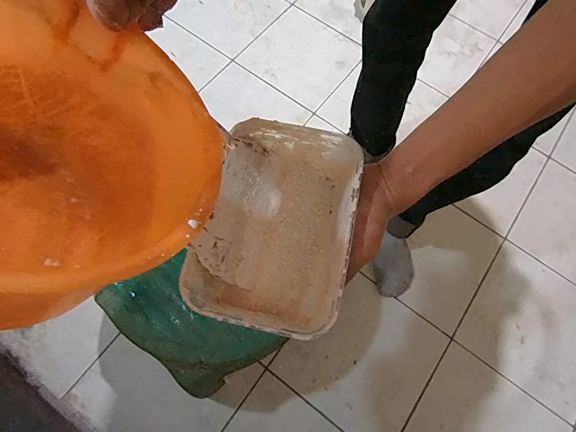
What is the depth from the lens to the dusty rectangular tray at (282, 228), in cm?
29.3
